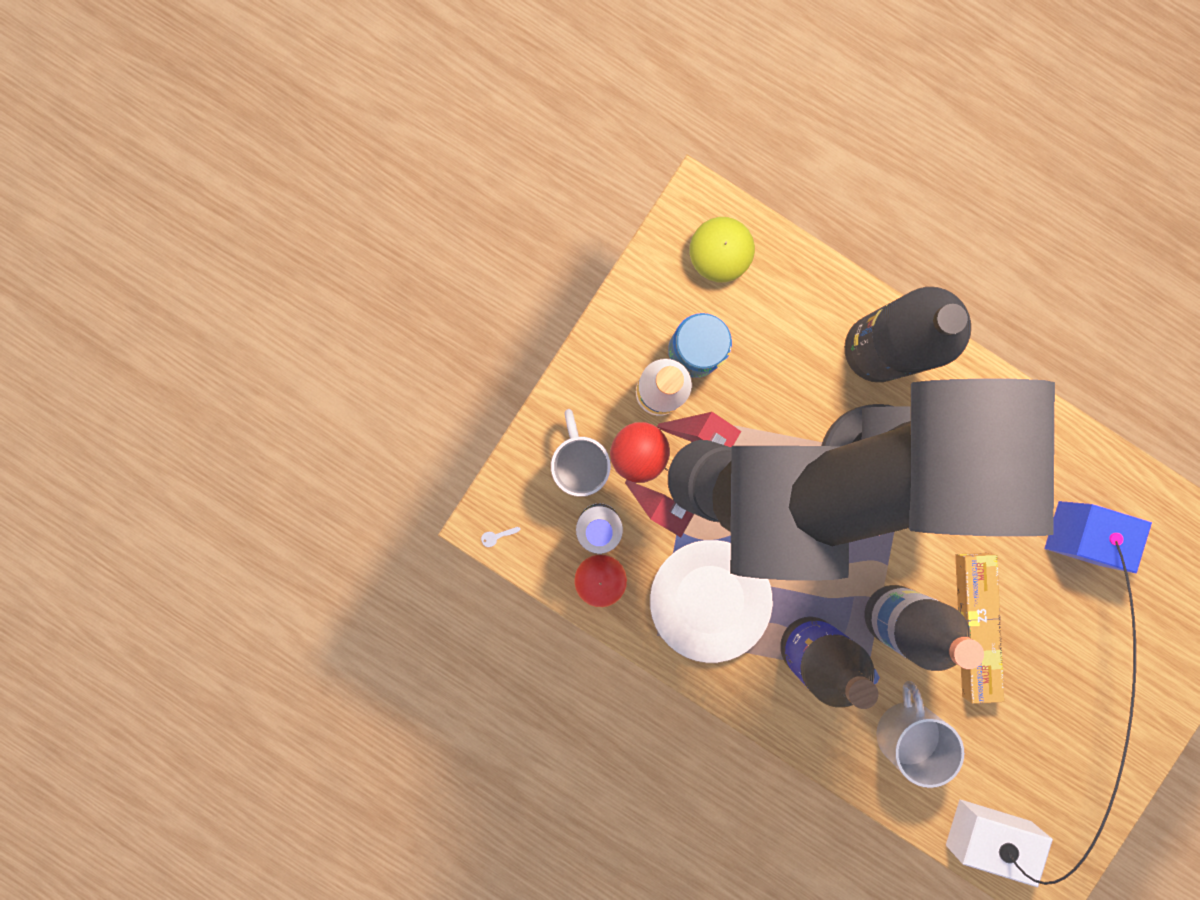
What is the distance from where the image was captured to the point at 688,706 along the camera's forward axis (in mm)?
2114

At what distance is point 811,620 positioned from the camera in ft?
4.759

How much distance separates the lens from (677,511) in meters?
1.181

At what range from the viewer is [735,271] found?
4.688 ft

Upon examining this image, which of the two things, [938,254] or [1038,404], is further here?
[938,254]

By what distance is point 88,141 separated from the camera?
2.122 meters

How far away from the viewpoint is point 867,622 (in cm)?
147.1

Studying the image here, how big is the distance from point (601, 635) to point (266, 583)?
87.5 centimetres

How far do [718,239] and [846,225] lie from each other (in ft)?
2.572

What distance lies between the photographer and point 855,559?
58.45 inches

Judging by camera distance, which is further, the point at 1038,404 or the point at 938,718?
the point at 938,718

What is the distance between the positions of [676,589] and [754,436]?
0.714ft

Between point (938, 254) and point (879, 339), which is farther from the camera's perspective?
point (938, 254)

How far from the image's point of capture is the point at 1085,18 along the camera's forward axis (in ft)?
6.969

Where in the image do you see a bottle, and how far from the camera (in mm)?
(829, 663), 1267 mm

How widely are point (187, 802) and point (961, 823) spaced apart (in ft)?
4.510

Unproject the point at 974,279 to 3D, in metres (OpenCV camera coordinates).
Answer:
(0.678, -0.309, 2.120)

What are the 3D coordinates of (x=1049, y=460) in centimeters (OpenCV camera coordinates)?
(32.8, 0.8, 85.4)
